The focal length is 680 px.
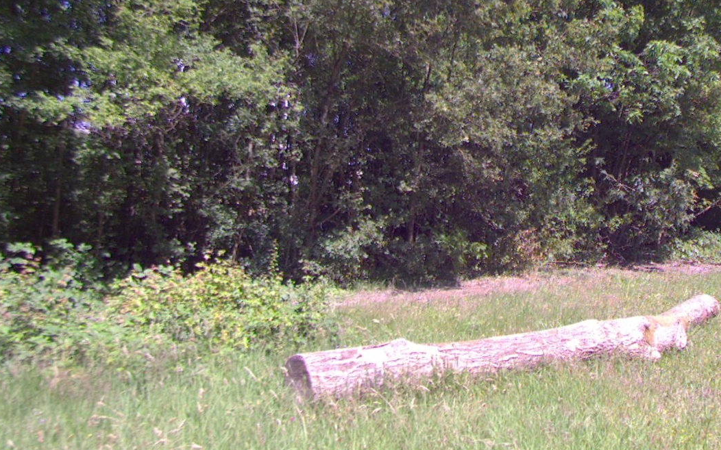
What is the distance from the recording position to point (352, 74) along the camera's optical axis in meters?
11.9

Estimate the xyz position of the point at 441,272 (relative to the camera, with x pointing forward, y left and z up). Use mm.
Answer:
(12391, -1500, -832)

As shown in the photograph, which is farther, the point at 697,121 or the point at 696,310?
the point at 697,121

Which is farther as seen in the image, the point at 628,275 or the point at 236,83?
the point at 628,275

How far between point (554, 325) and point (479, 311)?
85 centimetres

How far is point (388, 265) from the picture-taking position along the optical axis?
1358 cm

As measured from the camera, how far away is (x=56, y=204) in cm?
1271

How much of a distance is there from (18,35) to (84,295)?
3.92m

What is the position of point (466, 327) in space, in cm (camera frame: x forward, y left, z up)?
(743, -117, -108)

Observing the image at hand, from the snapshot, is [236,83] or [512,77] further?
[512,77]

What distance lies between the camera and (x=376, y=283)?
11611mm

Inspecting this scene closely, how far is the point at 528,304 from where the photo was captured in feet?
28.1

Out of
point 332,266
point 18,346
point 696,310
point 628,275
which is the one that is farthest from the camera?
point 628,275

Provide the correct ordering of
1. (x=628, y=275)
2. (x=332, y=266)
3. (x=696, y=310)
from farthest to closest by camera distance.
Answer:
(x=628, y=275), (x=332, y=266), (x=696, y=310)

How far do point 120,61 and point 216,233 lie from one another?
148 inches

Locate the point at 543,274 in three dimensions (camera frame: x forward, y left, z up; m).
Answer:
(12.57, -3.47, -0.90)

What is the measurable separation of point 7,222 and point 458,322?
9.17 metres

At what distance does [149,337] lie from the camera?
6.39 m

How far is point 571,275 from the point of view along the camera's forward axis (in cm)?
1262

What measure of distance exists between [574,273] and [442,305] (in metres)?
5.18

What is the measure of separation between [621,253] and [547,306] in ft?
32.6

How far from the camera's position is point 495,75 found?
9750mm

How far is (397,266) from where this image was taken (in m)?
11.4
